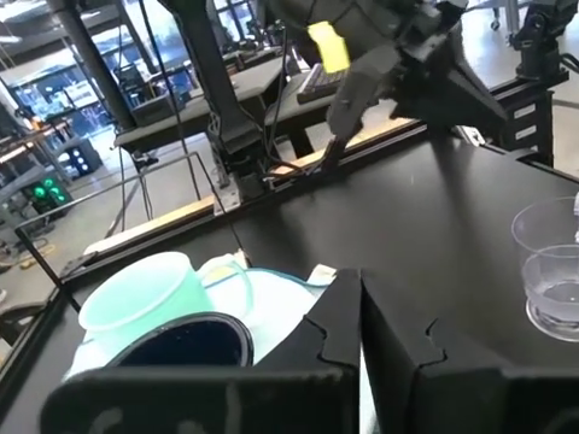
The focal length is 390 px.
**Question:** Out of the spot at 91,141 and the spot at 326,327, which is closer in? Answer in JSON.
**Answer:** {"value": "spot at 326,327"}

**Question:** Quick one: the spot at 345,300 nearer the lens than the spot at 449,298? Answer in JSON.
**Answer:** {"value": true}

**Question:** Please estimate how far the spot at 449,298 lies from the spot at 345,300. Use mm. No need to be exact. Answer in JSON.
**Answer:** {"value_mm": 315}

**Question:** How far does the spot at 76,132 lie from the point of view of this shot in mm? No need to be exact. Answer in JSON.
**Answer:** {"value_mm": 4604}

**Question:** Check whether the distance from the camera to the spot at 286,227 is below 900 mm. Answer in JSON.
**Answer:** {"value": true}

**Question:** I'd like the distance from the camera to the spot at 252,100. Use mm. No need to be exact. Answer in JSON.
**Answer:** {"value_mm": 1005}

**Question:** what's the real distance the spot at 326,327 to the spot at 76,132
Use mm. No need to be exact. Answer in JSON.
**Answer:** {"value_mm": 5219}

**Question:** Estimate, in the real 3D scene, the distance from the spot at 252,100 to the spot at 286,227. Use mm. No need to be exact. Answer in JSON.
**Answer:** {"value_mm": 519}

